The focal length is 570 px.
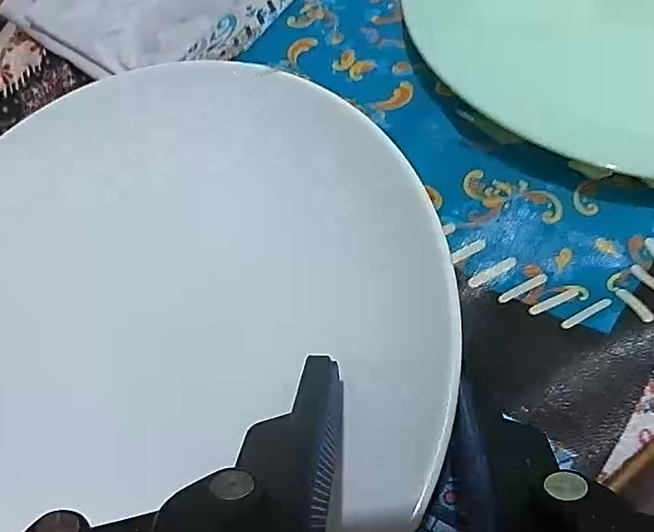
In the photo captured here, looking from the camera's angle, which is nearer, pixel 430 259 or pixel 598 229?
pixel 430 259

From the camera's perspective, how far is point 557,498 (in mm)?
71

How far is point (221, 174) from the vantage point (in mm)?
157

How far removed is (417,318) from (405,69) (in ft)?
0.368

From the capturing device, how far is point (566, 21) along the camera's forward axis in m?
0.189

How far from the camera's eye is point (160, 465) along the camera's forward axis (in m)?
0.131

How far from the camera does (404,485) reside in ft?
0.334

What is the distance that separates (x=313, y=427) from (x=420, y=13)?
0.510 ft

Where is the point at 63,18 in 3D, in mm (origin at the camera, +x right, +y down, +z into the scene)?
(-297, -266, 543)

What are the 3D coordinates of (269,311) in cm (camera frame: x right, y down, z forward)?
(-1.4, 1.1, 14.0)

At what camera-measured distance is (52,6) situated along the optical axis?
0.546 meters

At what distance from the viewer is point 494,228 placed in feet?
0.523

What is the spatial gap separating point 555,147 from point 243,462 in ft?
0.389

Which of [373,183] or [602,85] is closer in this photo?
[373,183]

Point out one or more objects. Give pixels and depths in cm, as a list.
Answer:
- large white plate [160, 272]: 15.7 cm
- mint green plate [623, 31]: 18.1 cm

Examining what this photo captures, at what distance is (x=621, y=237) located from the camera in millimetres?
147

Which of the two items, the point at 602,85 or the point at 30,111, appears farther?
the point at 30,111

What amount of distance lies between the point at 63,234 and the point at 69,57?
466 mm
